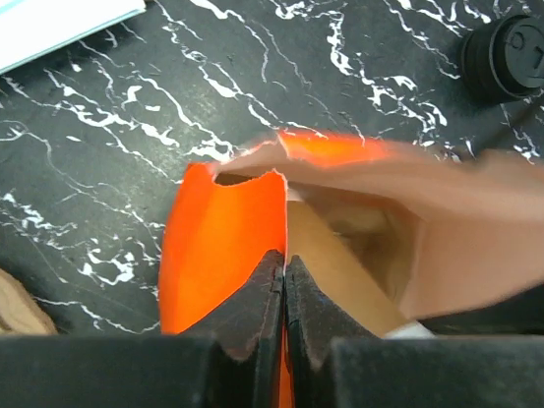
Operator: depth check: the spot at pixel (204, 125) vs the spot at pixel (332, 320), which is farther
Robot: The spot at pixel (204, 125).
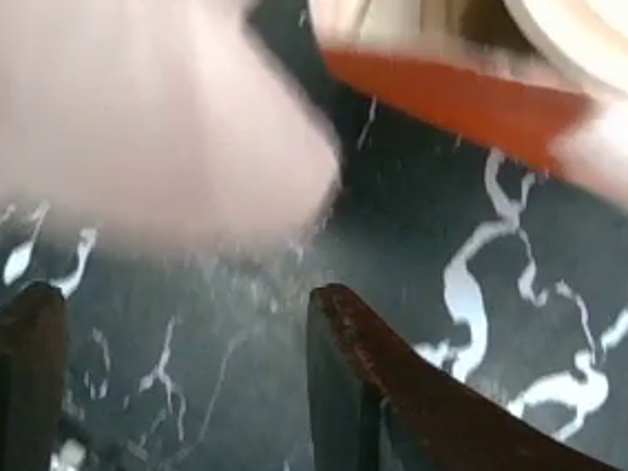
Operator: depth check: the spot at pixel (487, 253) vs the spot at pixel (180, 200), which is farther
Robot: The spot at pixel (487, 253).
